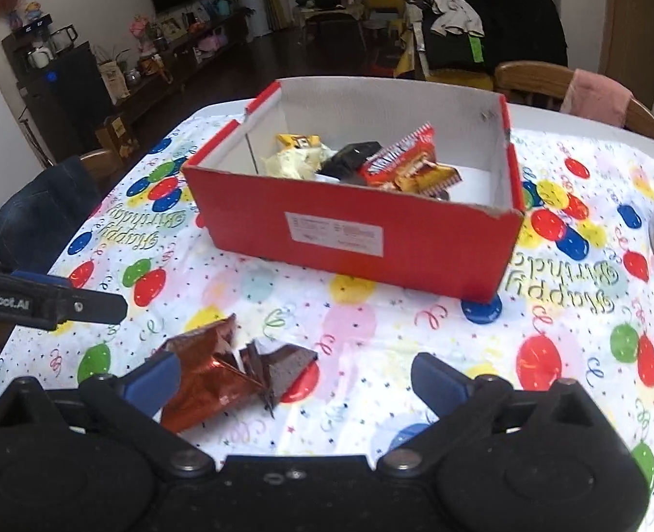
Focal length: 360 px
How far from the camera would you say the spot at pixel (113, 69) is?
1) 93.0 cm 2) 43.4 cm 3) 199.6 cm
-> 3
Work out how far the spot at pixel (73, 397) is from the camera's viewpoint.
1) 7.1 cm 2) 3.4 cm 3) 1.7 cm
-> 1
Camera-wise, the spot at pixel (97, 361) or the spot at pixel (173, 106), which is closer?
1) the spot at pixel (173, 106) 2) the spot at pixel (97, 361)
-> 2
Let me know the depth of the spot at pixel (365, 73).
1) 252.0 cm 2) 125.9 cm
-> 1
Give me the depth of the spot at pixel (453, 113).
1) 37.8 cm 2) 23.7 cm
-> 1
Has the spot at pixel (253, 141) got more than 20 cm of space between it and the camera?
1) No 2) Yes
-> 2
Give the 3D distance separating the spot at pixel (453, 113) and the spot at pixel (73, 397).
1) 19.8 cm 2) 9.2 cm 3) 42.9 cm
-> 3
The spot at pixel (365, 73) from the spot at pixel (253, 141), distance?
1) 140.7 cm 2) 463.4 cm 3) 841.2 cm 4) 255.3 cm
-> 4
